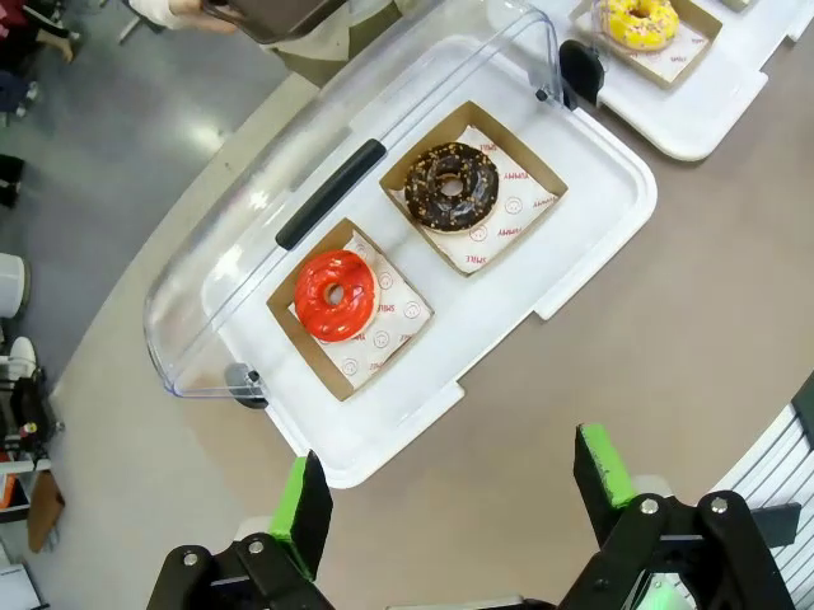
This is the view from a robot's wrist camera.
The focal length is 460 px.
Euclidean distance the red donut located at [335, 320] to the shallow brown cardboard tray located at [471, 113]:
25.7 cm
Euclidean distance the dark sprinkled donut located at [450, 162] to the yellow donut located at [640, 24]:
27.4 cm
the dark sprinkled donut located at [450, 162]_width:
9.2 cm
